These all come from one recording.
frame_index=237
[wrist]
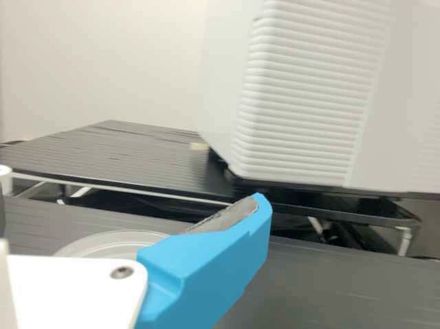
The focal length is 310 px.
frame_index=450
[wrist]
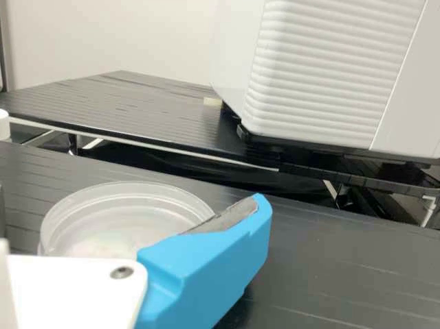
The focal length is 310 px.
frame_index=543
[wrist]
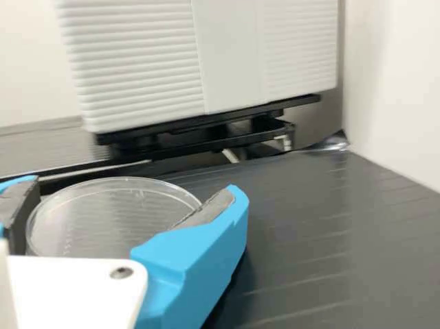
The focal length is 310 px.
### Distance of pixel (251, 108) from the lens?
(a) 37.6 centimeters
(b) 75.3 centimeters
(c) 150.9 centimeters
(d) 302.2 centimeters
a

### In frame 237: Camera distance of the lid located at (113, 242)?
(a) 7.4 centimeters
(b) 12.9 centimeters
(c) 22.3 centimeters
c

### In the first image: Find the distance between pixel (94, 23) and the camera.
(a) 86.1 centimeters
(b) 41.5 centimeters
a

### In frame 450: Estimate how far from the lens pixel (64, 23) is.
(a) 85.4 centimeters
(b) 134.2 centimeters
a

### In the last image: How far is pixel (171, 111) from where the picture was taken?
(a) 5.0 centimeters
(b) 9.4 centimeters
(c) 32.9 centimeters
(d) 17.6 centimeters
c

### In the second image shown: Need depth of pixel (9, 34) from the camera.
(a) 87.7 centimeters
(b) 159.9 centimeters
a

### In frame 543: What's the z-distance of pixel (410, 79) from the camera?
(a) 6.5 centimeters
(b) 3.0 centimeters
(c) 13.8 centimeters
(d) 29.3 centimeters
d

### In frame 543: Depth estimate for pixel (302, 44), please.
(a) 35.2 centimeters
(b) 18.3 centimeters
a

